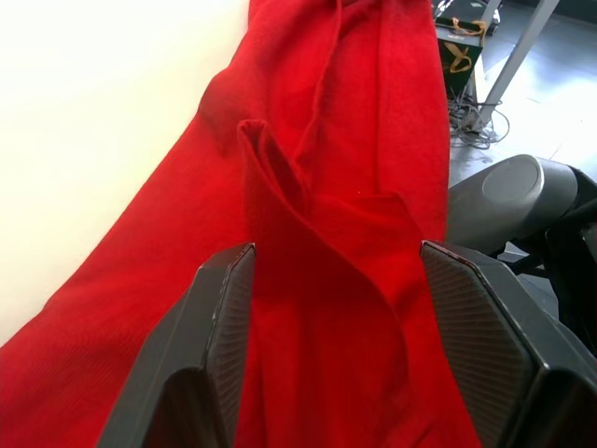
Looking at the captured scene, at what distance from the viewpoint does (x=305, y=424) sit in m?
0.10

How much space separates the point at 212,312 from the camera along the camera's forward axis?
6.7 centimetres

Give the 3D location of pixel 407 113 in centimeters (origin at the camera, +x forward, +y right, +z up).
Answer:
(19.9, 5.9, 6.0)

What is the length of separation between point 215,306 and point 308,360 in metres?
0.05

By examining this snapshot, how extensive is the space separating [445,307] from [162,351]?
63 millimetres

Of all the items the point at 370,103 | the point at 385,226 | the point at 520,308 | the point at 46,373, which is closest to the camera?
the point at 520,308

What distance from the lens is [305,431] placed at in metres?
0.10

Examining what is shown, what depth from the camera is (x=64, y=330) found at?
0.10 meters

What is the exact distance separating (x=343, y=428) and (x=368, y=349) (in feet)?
0.08

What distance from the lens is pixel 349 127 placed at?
0.625ft

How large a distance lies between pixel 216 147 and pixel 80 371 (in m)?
0.10

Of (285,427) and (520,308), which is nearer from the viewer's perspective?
(520,308)

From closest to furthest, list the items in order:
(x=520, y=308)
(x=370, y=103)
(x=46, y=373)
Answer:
1. (x=520, y=308)
2. (x=46, y=373)
3. (x=370, y=103)

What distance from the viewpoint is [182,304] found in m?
0.07

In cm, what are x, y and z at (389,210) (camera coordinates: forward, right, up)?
(14.9, 3.7, 0.6)

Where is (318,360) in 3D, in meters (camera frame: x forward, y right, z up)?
(0.112, 0.006, -0.042)

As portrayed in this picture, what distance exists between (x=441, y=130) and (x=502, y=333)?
15.1cm

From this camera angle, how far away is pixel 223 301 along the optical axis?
0.227 feet

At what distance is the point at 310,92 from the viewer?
0.20m

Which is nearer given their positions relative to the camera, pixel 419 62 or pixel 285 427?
pixel 285 427

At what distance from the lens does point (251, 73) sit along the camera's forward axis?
0.637 feet

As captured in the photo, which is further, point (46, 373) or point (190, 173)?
point (190, 173)

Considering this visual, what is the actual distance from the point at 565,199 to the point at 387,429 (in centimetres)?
34.6
